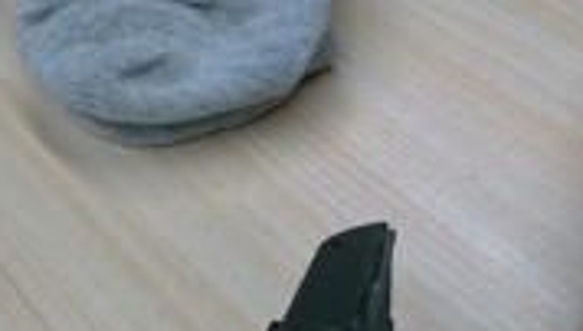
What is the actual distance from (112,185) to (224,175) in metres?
0.025

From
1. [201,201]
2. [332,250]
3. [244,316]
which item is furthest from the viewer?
[201,201]

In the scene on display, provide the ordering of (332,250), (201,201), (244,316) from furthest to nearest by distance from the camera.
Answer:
(201,201) > (244,316) > (332,250)

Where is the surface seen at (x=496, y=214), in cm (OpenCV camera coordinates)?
(4.3, 1.0, 14.6)

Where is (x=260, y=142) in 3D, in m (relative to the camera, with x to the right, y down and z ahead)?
(-0.006, -0.005, 0.172)

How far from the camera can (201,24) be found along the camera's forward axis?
17.9 cm

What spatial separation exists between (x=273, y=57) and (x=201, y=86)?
0.017 meters

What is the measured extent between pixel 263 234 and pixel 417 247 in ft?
0.108

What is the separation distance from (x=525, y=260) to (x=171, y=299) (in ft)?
0.236

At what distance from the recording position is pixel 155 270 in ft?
0.509

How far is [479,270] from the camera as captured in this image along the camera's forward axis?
0.454ft

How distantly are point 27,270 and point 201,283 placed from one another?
3.8 cm

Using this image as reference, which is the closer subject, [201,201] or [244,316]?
[244,316]

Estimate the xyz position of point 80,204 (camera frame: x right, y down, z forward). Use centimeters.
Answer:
(-4.5, 0.9, 17.1)

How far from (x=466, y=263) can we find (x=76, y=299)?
79mm

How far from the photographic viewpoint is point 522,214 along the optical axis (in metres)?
0.145

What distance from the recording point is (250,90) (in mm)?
165

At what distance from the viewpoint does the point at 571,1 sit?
0.183m

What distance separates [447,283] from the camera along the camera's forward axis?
5.44 inches

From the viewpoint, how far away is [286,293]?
0.145 m

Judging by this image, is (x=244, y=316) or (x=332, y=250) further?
(x=244, y=316)

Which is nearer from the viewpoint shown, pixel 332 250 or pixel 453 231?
pixel 332 250

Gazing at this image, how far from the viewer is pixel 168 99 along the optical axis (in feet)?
0.534
